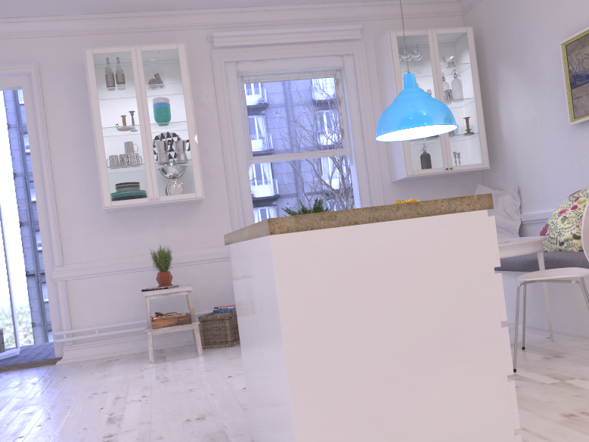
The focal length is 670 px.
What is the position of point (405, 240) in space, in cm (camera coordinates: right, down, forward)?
(31, 5, 185)

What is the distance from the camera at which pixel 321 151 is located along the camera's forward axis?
640 centimetres

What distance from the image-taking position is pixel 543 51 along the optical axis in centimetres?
540

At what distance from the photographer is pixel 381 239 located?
184cm

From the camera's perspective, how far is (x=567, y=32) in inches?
200

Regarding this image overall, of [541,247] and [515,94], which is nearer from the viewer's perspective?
[541,247]

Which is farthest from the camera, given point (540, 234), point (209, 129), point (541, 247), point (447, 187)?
point (447, 187)

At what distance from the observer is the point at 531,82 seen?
18.4 ft

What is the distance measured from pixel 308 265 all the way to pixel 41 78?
475 cm

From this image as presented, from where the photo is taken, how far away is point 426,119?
4.32 m

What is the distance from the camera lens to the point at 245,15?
616 centimetres

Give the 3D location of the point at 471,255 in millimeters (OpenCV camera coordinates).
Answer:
(501, 98, 1892)

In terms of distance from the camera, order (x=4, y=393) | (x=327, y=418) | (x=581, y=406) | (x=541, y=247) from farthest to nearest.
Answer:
(x=4, y=393) → (x=541, y=247) → (x=581, y=406) → (x=327, y=418)

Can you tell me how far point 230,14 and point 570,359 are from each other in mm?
4230

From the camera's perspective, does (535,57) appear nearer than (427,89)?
Yes

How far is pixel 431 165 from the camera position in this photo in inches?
238

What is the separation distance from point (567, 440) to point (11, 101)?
8.45 metres

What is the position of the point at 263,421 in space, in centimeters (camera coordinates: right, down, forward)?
(-11, 71, 234)

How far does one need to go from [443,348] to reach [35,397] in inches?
127

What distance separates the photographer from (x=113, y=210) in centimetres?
567

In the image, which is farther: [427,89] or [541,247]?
[427,89]

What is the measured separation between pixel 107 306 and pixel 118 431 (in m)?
2.80

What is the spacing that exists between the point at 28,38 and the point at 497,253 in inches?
200
